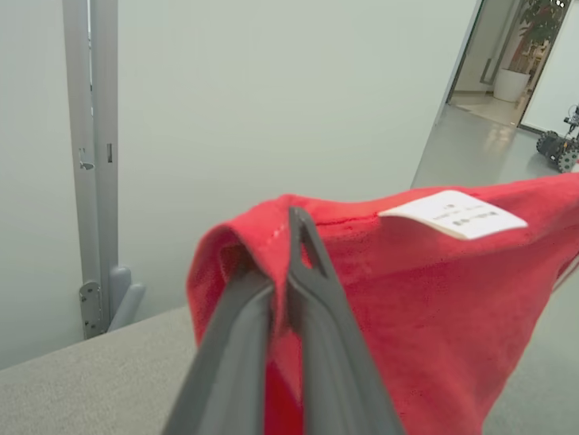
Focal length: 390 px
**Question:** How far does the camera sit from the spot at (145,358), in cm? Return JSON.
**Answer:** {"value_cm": 40.3}

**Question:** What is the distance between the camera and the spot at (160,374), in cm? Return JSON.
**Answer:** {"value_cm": 39.1}

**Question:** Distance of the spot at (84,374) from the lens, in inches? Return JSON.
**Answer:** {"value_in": 14.9}

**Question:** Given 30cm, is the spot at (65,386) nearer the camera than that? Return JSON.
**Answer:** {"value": false}

